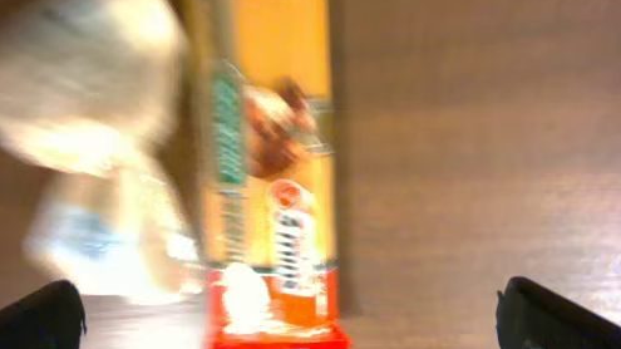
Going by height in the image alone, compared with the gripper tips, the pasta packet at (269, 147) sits higher.
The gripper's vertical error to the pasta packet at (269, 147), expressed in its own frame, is 3.3 cm down.
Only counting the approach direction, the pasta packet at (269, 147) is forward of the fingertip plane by 16.1 cm.
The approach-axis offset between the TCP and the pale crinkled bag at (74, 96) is 18.1 cm.
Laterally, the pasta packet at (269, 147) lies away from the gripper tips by 1.9 cm left.
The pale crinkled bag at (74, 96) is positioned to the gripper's left.
